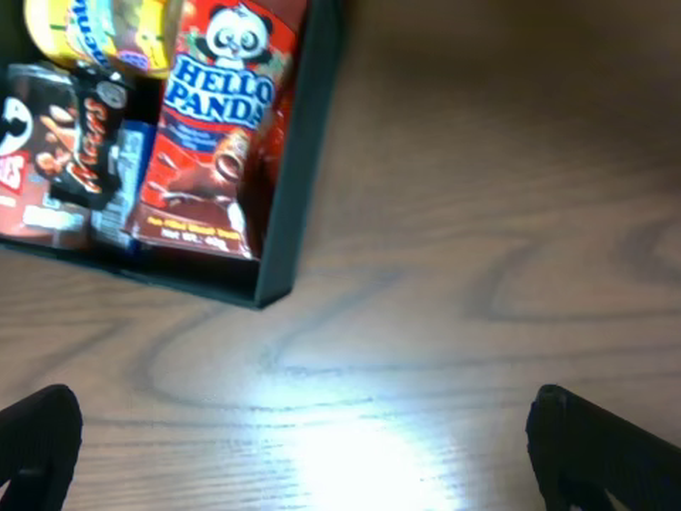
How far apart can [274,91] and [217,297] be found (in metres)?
0.107

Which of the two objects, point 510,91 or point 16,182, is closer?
point 16,182

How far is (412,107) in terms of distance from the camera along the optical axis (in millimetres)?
301

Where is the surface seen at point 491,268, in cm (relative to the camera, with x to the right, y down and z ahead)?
(9.5, 0.8, 29.9)

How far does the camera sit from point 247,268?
261 millimetres

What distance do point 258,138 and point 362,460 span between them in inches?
8.63

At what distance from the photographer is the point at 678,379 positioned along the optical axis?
11.48 inches

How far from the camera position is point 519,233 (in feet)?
0.976

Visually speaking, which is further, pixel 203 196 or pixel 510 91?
pixel 510 91

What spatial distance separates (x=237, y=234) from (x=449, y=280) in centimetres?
14.8

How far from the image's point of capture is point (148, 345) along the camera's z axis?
1.048 ft

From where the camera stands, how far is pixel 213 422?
1.039 feet

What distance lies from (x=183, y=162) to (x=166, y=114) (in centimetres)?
2.5

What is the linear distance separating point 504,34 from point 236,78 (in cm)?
18.1

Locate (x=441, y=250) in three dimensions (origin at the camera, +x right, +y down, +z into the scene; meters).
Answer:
(0.064, -0.003, 0.302)

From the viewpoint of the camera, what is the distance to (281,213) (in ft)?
0.781

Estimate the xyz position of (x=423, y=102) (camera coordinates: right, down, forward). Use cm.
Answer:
(5.3, -9.8, 30.0)

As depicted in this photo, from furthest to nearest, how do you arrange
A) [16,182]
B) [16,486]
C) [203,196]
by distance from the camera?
[16,182] > [203,196] > [16,486]

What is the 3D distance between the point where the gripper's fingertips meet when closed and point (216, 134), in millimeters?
157

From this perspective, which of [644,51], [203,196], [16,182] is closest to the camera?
[203,196]

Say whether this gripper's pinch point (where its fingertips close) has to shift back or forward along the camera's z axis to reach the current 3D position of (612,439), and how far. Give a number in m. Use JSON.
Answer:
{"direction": "back", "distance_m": 0.020}

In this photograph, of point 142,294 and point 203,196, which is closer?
point 203,196

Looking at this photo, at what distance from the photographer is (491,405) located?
0.988 feet

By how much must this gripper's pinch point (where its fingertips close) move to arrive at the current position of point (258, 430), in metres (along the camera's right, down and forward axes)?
(-0.048, 0.086, 0.219)

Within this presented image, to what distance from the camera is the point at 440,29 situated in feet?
0.979

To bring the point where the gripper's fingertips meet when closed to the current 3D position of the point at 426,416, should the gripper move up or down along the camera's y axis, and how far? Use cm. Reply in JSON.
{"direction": "down", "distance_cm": 7.0}

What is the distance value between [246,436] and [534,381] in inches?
7.59
